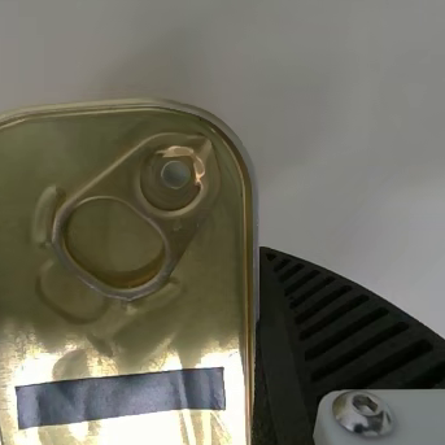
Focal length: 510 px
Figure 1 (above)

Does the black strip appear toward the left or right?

left

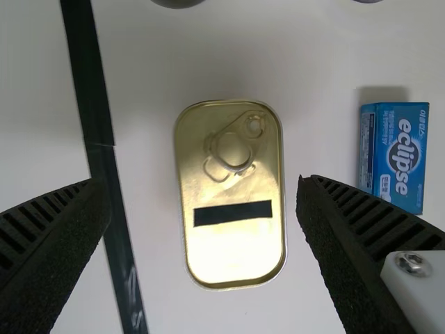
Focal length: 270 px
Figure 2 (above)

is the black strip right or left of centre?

left

